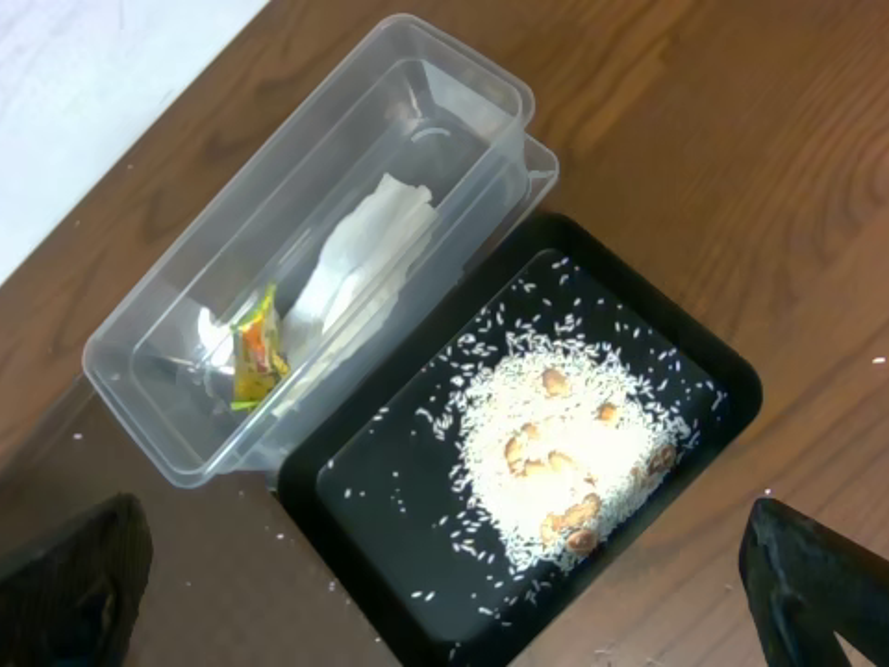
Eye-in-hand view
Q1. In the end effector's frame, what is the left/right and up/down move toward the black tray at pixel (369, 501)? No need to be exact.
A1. 49 millimetres to the left, then 212 millimetres down

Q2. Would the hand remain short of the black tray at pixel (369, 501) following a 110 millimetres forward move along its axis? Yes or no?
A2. Yes

